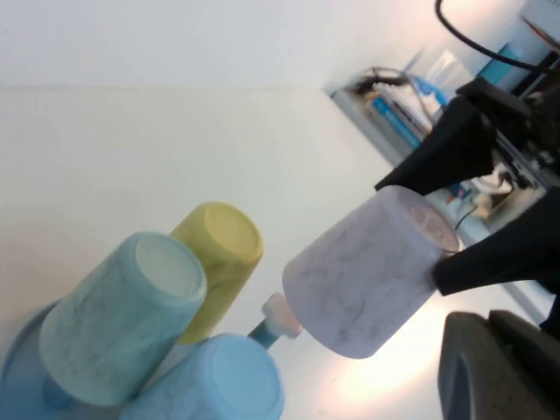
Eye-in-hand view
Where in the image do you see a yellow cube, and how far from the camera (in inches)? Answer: There isn't a yellow cube in this view.
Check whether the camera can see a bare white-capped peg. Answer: Yes
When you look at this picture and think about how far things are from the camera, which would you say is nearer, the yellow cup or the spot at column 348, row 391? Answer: the yellow cup
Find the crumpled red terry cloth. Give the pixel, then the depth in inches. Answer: There isn't a crumpled red terry cloth in this view.
